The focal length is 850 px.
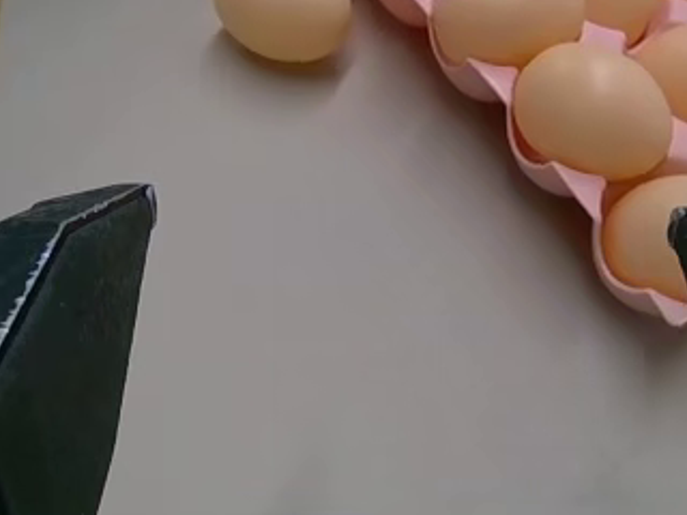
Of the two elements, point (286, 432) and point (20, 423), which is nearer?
point (20, 423)

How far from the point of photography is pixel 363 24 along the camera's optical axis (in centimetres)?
31.5

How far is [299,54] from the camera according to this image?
0.918ft

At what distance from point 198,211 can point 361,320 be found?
2.34 inches

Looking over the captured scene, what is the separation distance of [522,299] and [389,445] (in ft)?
0.210

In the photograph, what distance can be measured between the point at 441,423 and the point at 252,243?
0.075m

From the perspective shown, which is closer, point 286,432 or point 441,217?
point 286,432

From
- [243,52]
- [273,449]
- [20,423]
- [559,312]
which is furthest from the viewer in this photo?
[243,52]

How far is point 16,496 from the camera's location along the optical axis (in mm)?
64

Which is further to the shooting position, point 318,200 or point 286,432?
point 318,200

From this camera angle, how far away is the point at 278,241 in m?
0.252

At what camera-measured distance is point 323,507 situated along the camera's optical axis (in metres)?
0.208

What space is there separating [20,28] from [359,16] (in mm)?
122

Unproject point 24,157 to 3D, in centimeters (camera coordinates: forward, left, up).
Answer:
(25.7, 9.7, 3.1)

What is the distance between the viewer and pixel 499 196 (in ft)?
0.908

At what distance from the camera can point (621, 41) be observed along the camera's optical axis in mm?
279

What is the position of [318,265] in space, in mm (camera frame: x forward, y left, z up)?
(249, 7, -2)

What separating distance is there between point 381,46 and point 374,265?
0.325 ft

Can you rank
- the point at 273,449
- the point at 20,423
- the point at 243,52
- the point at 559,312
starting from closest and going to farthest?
the point at 20,423 → the point at 273,449 → the point at 559,312 → the point at 243,52

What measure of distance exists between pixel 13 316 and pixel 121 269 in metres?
0.025

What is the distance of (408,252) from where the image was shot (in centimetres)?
25.7

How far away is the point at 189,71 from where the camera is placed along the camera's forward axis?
287 millimetres

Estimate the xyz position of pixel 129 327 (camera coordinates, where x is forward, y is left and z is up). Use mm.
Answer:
(95, 24, -8)
